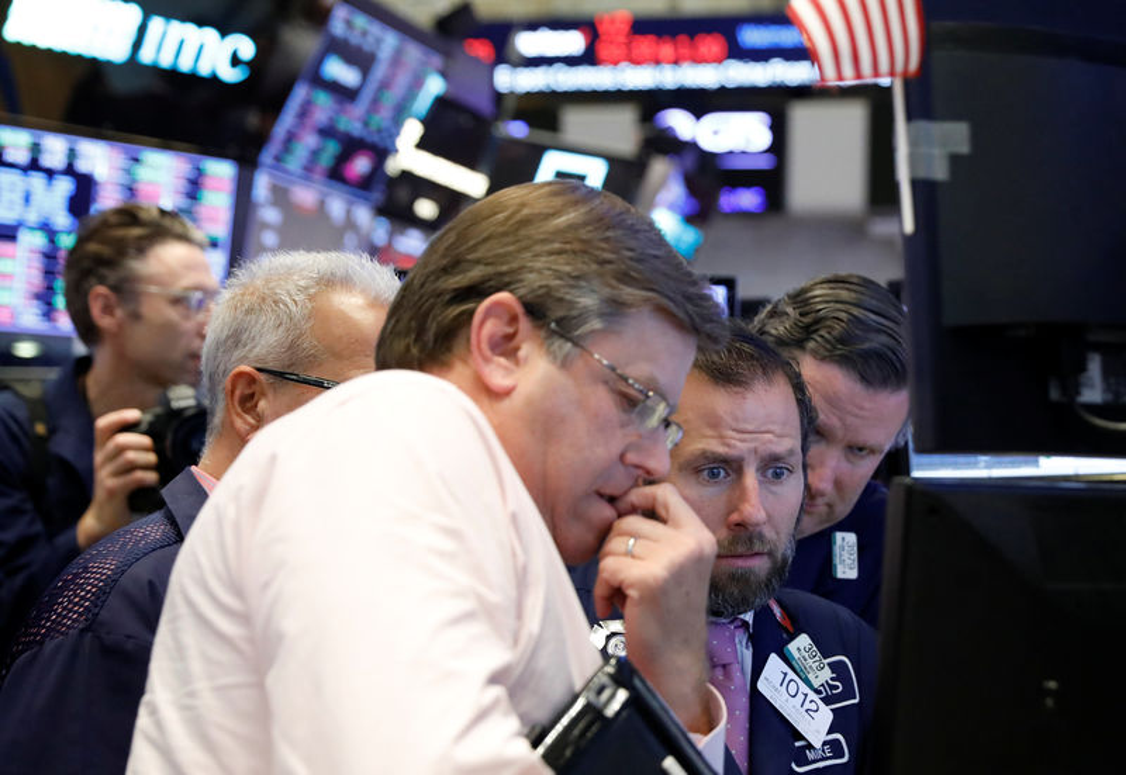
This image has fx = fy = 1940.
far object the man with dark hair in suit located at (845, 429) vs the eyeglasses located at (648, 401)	man with dark hair in suit
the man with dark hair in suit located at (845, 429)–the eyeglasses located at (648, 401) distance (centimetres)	90.9
